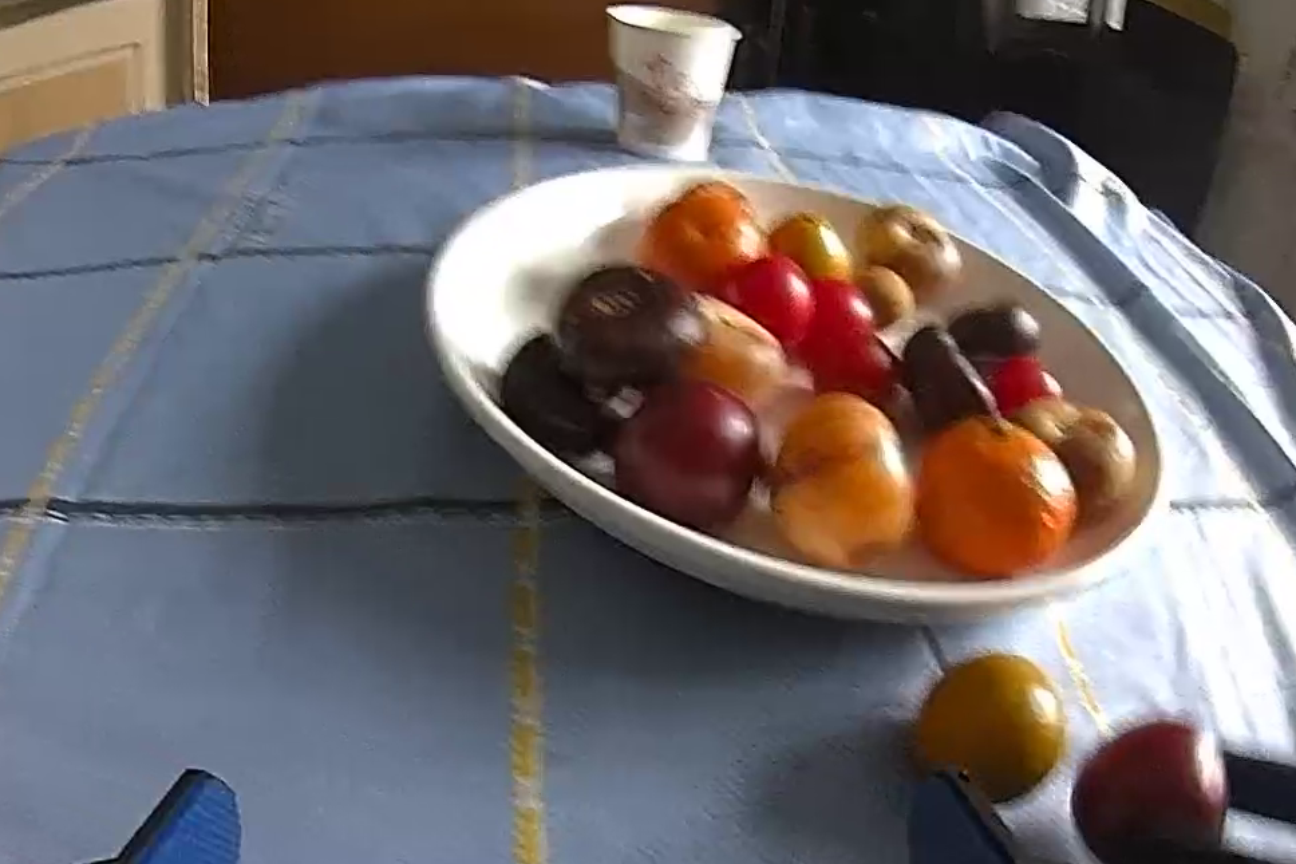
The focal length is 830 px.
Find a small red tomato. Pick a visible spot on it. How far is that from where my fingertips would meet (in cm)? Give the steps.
Where the fingertips would meet: pixel (571, 766), depth ~ 13.1 cm
Small red tomato: pixel (773, 294), depth ~ 25.8 cm
Forward = object depth - fingertip depth = 25.8 - 13.1 = 12.7 cm
Right of the fingertips ~ 6.6 cm
Down from the fingertips ~ -12.0 cm
Straight-line distance = sqrt(forward**2 + right**2 + down**2) = sqrt(12.7**2 + 6.6**2 + (-12.0)**2) = 18.7 cm
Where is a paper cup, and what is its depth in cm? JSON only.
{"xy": [668, 58], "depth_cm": 39.8}
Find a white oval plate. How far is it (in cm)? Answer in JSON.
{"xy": [498, 281], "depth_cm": 28.1}
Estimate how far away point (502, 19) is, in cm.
104.7
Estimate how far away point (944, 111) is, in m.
1.102
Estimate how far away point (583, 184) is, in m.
0.318
